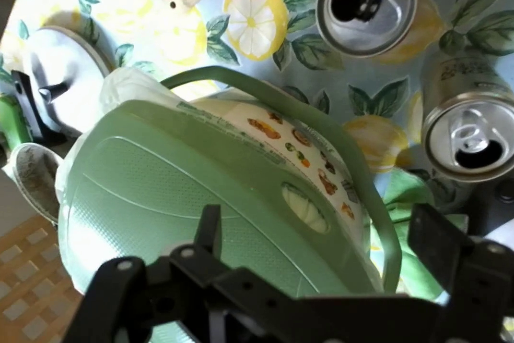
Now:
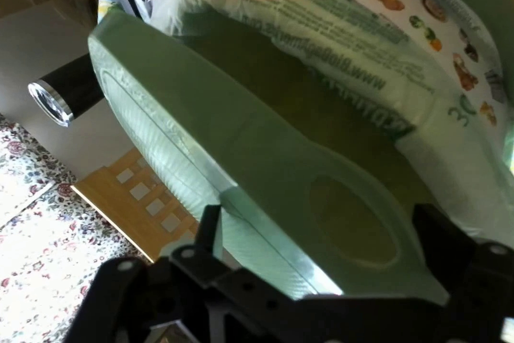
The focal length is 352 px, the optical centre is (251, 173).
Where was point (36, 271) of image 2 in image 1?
out of view
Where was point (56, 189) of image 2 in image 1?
out of view
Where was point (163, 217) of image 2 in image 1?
[25, 322]
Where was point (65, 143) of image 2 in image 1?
out of view
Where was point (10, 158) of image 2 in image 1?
out of view
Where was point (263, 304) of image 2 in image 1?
on the gripper
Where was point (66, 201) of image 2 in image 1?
out of view
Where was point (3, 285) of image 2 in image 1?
out of view
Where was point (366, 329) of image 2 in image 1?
on the gripper
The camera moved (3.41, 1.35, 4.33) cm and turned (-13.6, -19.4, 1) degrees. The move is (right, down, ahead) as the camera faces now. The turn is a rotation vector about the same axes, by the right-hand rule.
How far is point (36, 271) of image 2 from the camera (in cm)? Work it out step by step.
Match in image 1: out of view, so can't triangulate
Estimated depth ~ 133.4 cm
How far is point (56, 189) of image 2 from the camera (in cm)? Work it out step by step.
Match in image 1: out of view, so can't triangulate
Estimated depth ~ 144.0 cm
